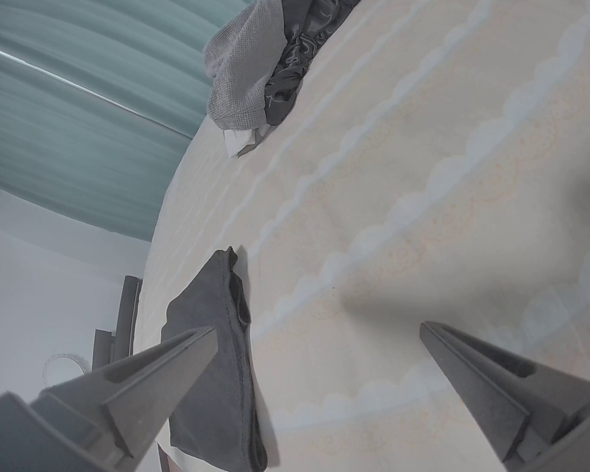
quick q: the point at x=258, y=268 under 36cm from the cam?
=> Yes
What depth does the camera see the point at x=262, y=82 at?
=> Around 24.2cm
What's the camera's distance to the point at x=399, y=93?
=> Around 12.8cm
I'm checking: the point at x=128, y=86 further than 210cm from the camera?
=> No
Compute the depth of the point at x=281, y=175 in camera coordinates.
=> Around 22.2cm
